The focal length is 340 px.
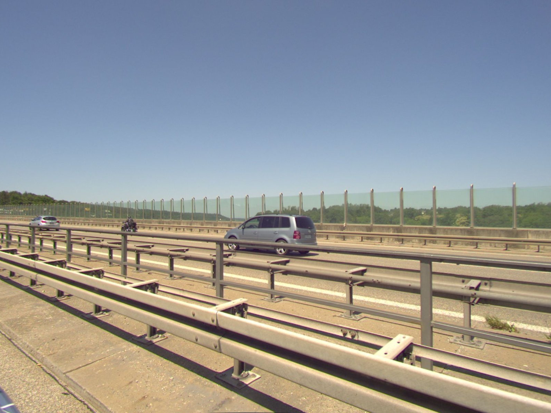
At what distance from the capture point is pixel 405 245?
2169 cm

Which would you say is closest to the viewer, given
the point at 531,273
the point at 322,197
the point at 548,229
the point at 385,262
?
the point at 531,273

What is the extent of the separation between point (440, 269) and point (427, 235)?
475 inches

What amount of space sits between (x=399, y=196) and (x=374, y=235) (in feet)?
41.3

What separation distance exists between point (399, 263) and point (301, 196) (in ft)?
53.3

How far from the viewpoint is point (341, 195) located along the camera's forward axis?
85.6 feet

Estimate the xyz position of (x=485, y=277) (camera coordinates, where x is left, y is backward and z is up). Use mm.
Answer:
(-5487, -9438, -1825)

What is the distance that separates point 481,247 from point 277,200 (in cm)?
1495

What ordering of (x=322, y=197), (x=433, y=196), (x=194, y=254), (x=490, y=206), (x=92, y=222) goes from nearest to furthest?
(x=194, y=254), (x=490, y=206), (x=433, y=196), (x=322, y=197), (x=92, y=222)

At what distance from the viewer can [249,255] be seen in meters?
13.8

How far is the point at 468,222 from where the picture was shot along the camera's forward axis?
21.1 metres

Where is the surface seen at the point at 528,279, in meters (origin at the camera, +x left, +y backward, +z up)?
(-6.56, -9.42, -1.84)

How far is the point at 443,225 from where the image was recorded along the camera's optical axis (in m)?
21.8

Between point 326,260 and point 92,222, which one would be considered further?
point 92,222

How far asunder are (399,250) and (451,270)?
27.5ft

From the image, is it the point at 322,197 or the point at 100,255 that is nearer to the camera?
the point at 100,255

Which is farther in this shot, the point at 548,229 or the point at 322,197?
the point at 322,197

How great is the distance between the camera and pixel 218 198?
34475 mm

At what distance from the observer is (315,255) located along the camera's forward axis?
12.6 metres

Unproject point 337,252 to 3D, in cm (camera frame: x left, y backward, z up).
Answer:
(-212, -1205, -153)

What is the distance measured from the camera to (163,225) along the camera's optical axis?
39880mm

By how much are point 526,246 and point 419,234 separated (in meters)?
5.30

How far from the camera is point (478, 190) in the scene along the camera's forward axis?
2087cm
